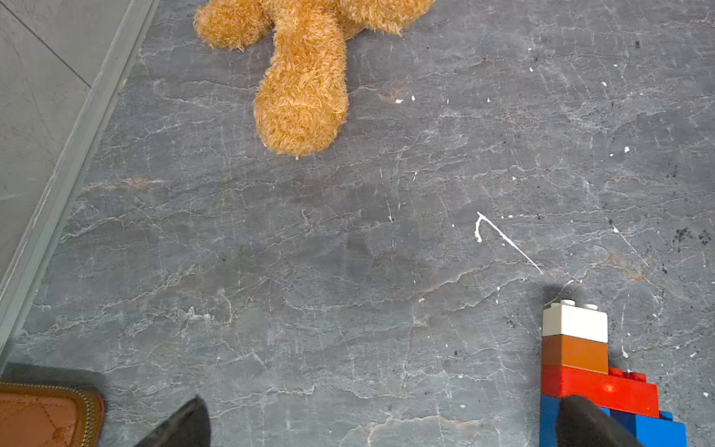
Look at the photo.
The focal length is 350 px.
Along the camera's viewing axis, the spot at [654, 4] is 354mm out.
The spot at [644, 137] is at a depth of 306mm.
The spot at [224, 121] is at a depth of 340mm.
